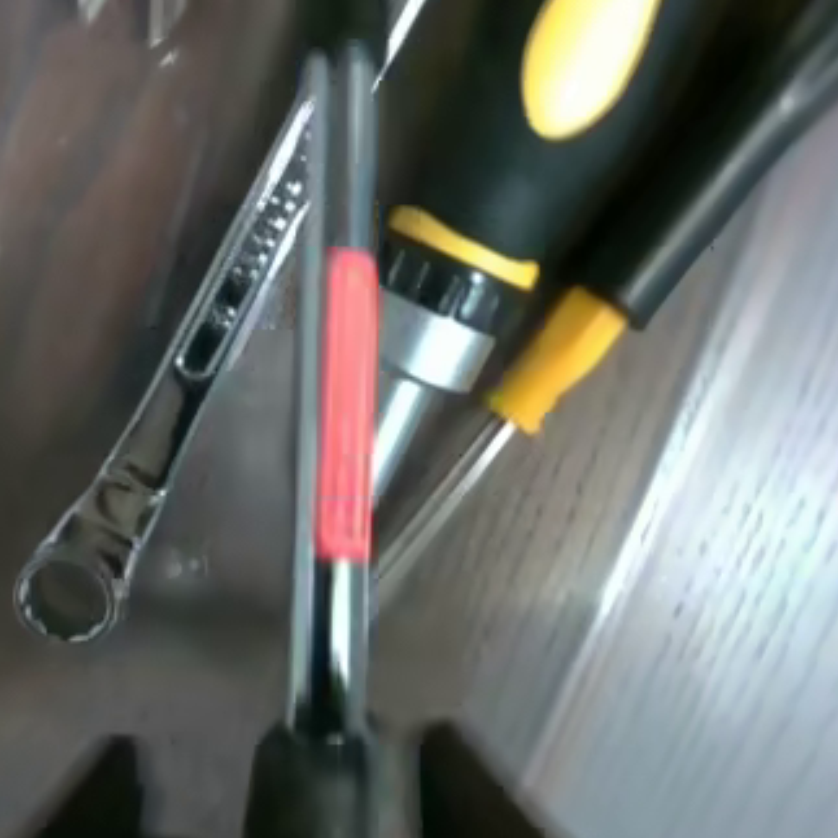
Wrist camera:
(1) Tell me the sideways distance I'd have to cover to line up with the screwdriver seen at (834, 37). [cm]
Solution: 7.8 cm right, more or less.
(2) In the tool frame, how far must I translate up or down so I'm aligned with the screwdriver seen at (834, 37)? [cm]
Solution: Shift 7.5 cm up.
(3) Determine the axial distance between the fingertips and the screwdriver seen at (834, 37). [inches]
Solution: That'd be 2.6 in.
